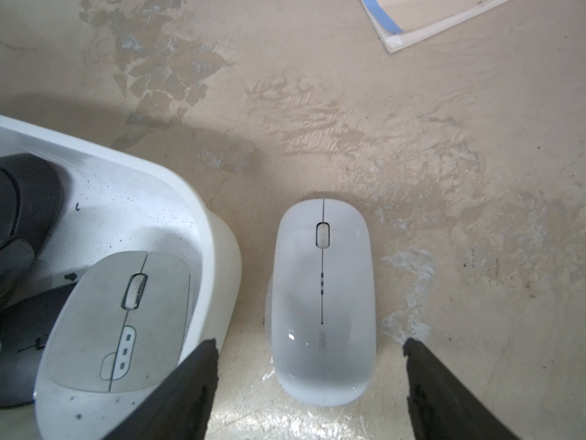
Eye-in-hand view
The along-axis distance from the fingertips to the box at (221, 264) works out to 0.033 meters.
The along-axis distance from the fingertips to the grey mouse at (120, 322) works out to 0.030 meters.
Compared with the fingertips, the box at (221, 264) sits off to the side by 0.043 meters to the left.
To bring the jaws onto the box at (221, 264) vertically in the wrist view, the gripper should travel 0.015 meters up.
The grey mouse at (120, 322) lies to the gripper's left.
